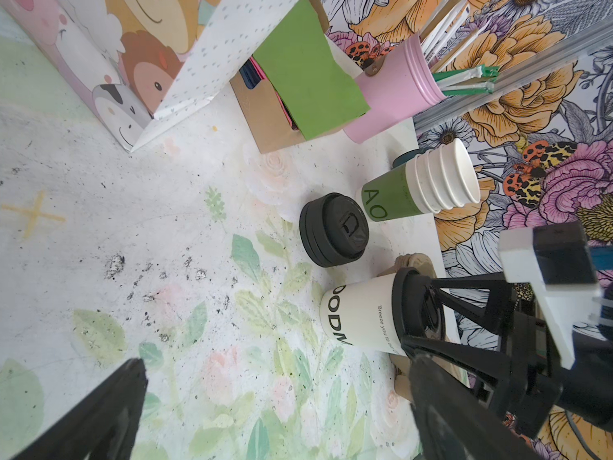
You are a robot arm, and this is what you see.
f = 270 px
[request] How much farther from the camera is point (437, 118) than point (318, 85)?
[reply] 19.5 in
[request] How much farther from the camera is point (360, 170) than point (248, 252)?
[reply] 9.1 in
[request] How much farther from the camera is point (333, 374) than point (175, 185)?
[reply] 4.2 in
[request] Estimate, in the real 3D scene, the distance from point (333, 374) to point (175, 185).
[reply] 11.0 in
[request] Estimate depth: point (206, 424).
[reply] 8.9 in
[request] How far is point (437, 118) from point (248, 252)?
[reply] 31.9 in
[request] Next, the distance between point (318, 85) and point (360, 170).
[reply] 7.5 in
